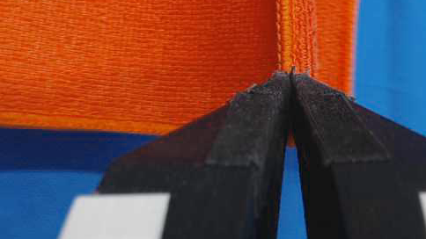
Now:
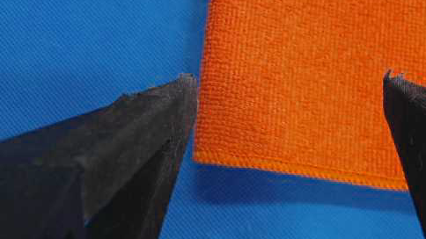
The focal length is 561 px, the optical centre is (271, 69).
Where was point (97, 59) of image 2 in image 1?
out of view
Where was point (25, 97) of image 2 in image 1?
out of view
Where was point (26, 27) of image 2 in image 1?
out of view
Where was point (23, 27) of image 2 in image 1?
out of view
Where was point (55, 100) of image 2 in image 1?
out of view
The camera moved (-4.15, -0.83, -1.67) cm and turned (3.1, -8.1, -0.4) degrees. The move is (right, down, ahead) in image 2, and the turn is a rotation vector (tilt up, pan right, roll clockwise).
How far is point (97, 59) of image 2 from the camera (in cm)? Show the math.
In image 1: out of view, so can't triangulate
Depth by eye ≈ 23.3 cm
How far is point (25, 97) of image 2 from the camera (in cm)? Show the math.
In image 1: out of view, so can't triangulate
Depth by eye ≈ 22.8 cm
